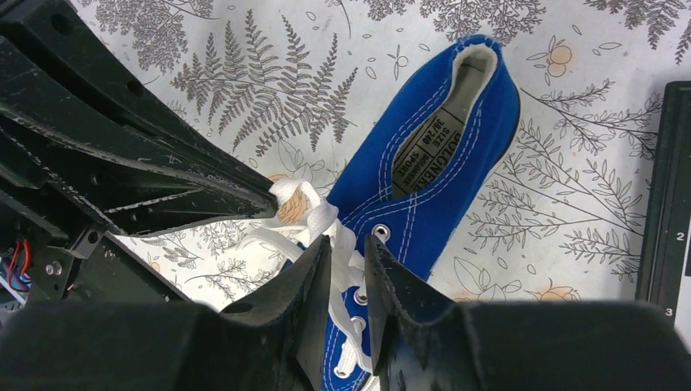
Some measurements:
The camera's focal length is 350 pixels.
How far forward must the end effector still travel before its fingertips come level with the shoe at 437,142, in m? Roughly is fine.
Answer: About 0.07 meters.
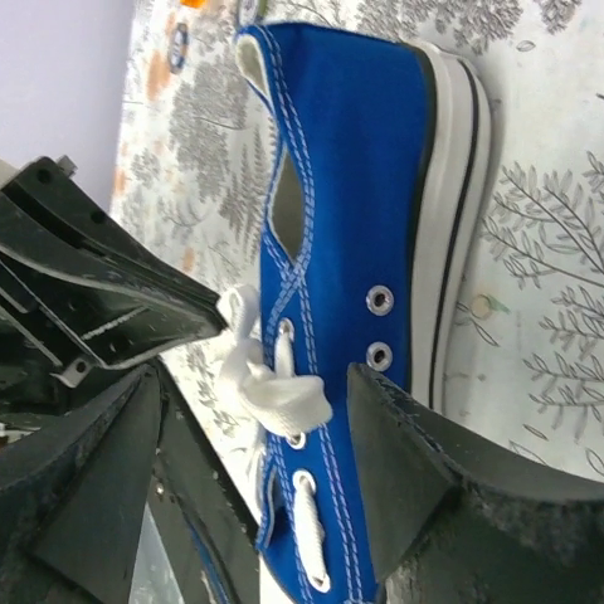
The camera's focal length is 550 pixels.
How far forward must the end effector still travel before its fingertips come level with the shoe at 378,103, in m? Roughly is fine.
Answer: About 0.07 meters.
